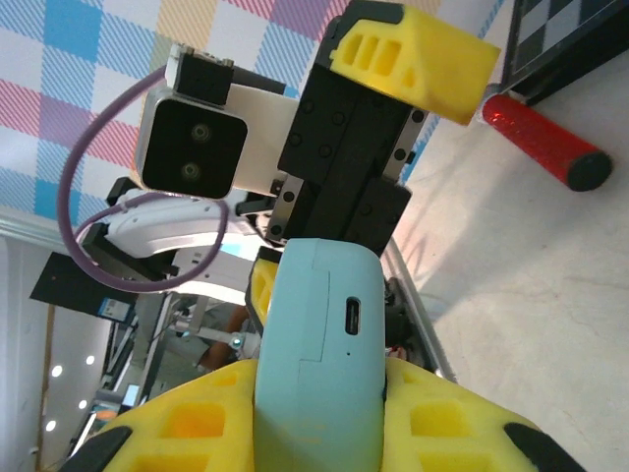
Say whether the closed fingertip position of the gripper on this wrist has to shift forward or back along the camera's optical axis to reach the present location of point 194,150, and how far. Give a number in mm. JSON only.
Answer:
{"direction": "forward", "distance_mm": 74}

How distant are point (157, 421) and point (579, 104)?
0.471 m

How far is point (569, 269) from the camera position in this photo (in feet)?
1.118

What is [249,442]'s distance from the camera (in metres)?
0.065

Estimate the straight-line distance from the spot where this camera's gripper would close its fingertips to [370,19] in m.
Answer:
0.116

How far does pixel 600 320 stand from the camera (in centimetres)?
30.1

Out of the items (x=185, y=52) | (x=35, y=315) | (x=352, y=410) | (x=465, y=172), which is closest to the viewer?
(x=352, y=410)

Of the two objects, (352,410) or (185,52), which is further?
(185,52)

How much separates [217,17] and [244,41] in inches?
2.22

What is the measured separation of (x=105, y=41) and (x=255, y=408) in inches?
30.70

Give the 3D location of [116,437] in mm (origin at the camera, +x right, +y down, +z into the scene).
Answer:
(-31, 32, 61)

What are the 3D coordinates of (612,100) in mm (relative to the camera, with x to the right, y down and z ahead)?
(279, -126, 353)

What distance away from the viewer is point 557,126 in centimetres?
37.6

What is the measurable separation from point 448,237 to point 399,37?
0.465 metres

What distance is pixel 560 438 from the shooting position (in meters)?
0.058

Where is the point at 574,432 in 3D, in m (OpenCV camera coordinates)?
(0.201, 0.148, 0.291)

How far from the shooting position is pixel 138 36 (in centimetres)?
66.1

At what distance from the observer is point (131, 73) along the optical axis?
689 millimetres

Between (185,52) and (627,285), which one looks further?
(627,285)

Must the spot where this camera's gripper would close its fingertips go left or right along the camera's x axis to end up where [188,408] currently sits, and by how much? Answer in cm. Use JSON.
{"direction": "left", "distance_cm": 2.4}

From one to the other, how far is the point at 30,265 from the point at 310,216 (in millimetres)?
4532

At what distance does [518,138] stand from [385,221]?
0.295 metres

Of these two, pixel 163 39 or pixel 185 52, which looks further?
pixel 163 39

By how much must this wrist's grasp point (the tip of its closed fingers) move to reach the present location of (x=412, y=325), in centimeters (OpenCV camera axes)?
(14.5, 9.2, 45.9)

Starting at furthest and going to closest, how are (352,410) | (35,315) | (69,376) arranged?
(69,376) > (35,315) > (352,410)

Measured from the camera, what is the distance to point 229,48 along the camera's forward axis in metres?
0.673

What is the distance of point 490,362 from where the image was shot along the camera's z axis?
395mm
